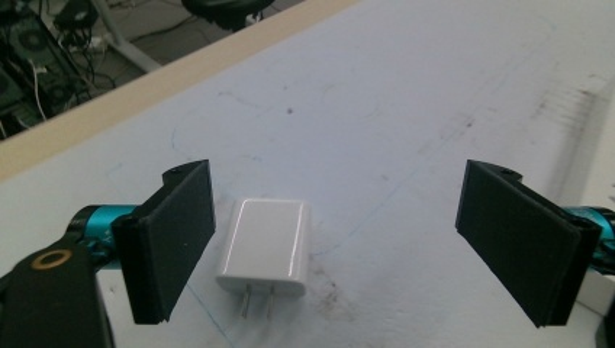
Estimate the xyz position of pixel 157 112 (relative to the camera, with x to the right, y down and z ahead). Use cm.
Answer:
(-13.3, -5.5, 27.7)

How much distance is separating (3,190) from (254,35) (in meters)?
0.271

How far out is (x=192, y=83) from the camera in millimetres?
306

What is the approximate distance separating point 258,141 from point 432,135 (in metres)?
0.140

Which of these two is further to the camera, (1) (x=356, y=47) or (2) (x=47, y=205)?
(1) (x=356, y=47)

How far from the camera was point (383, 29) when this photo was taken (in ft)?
1.168

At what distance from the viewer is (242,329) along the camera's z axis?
0.551ft

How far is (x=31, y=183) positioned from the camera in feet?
0.758

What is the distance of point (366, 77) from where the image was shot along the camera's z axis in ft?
0.990

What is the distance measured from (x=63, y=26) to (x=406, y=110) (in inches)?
79.63

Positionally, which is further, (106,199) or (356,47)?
(356,47)

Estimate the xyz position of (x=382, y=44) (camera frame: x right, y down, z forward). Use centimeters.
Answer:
(8.0, -14.0, 33.8)

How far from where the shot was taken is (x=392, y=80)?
11.77 inches

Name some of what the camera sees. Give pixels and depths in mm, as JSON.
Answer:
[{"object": "charger", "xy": [264, 247], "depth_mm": 165}]

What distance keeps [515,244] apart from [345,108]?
21.0cm

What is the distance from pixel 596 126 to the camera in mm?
226

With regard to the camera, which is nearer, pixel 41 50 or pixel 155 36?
pixel 41 50

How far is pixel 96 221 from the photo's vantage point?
78 millimetres
